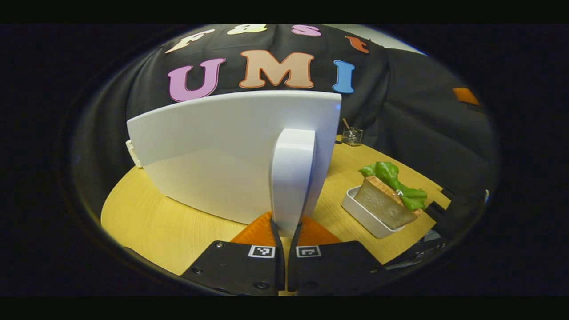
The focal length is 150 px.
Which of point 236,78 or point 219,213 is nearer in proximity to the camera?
point 219,213

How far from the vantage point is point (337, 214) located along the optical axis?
0.794 feet

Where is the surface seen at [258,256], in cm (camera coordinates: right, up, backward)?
(-1.4, -5.9, -6.1)

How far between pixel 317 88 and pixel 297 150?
70.7 centimetres

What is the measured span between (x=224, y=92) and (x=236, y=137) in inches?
23.25

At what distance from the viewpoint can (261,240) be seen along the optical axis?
85mm

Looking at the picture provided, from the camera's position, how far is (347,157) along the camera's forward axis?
50.9 centimetres

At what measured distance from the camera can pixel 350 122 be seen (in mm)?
748

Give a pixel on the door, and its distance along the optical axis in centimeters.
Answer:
[231, 146], 10.9 centimeters

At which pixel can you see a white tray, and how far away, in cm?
(361, 213), 20.2 cm

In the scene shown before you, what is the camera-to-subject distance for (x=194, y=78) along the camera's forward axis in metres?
0.448

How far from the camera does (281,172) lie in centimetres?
7.8

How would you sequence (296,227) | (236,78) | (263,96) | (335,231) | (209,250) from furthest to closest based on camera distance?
(236,78) > (335,231) > (296,227) > (263,96) > (209,250)

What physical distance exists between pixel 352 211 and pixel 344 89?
0.734 meters

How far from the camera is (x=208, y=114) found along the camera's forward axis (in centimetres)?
9.5

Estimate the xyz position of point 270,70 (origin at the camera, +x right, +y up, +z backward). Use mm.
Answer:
(-61, 476, -521)

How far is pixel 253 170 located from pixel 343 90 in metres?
0.788

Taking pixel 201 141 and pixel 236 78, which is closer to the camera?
pixel 201 141

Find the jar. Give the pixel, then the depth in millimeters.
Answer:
[351, 136], 661 millimeters

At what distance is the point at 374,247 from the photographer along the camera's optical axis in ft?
0.513
